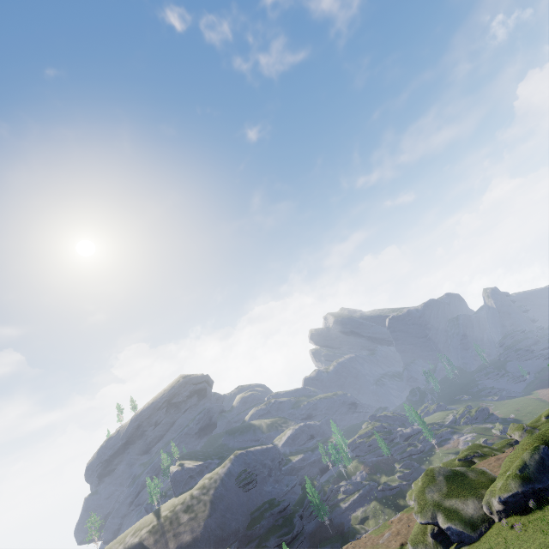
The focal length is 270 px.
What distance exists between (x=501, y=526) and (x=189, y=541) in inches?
3258

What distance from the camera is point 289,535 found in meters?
75.9

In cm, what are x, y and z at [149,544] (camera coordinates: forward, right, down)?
(7512, -3416, 7383)

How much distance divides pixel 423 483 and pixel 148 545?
83748mm

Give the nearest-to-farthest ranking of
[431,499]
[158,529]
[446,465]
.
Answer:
[431,499] → [446,465] → [158,529]

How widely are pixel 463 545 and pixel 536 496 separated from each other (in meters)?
8.11

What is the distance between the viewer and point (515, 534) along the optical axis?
22781mm

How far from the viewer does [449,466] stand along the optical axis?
47500 millimetres

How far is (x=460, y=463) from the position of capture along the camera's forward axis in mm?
46906

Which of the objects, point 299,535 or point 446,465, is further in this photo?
point 299,535

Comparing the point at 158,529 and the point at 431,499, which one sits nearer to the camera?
the point at 431,499

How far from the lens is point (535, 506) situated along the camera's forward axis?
23.5m

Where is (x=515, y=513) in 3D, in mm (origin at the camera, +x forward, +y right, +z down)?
(24562, 21607, 21377)

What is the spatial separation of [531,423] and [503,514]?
130 ft

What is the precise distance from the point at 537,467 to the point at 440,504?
32.8ft

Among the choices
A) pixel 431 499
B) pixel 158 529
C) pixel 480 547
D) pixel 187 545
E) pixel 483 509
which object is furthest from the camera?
pixel 158 529

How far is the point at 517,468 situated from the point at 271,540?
254ft

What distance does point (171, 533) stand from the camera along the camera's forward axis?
76750 mm

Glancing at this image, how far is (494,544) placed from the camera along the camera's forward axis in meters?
23.4

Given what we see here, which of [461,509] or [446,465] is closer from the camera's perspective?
[461,509]

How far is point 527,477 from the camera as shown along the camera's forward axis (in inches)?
974

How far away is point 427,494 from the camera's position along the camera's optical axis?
98.8 ft

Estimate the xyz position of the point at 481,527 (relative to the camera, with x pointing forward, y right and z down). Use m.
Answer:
(25.56, 19.29, 23.61)
